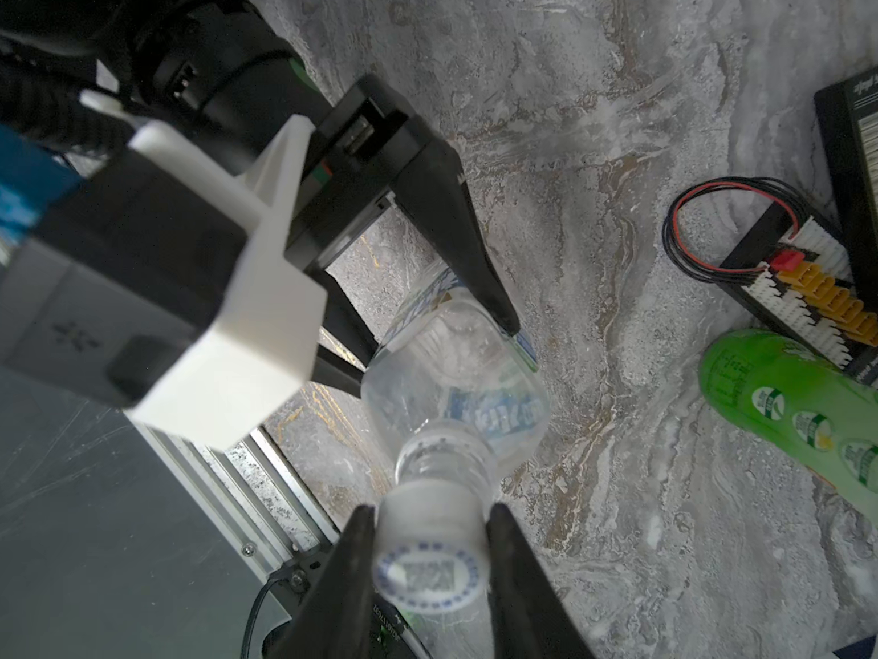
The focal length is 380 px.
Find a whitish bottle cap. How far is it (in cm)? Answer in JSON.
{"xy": [430, 569], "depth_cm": 7.8}
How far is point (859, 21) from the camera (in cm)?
24.3
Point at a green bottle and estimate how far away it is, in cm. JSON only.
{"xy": [802, 403], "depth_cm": 21.8}
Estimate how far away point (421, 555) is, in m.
0.077
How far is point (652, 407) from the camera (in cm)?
31.0
